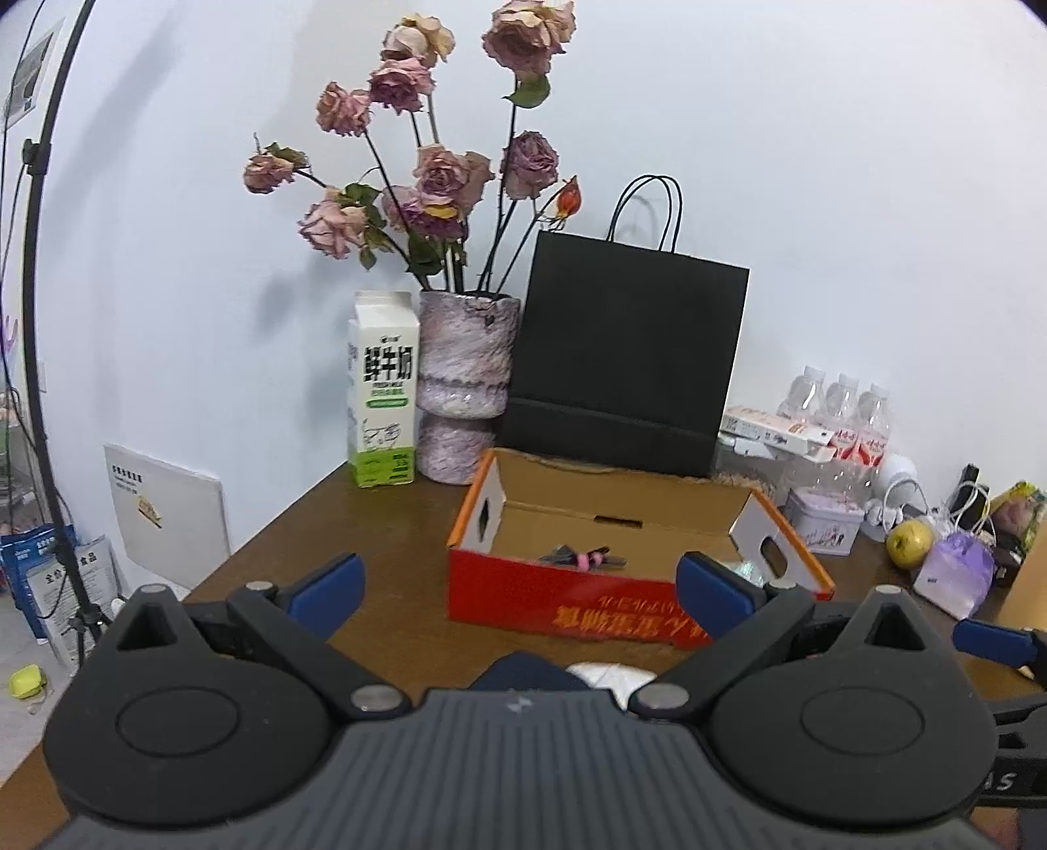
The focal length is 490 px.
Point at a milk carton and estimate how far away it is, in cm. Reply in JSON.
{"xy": [383, 325], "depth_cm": 53.5}
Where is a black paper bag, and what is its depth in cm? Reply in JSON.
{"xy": [623, 358], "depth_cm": 55.4}
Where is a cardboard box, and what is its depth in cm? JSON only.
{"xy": [525, 506], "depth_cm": 58.7}
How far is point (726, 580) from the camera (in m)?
0.112
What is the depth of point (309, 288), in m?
0.699
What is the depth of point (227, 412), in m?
0.788
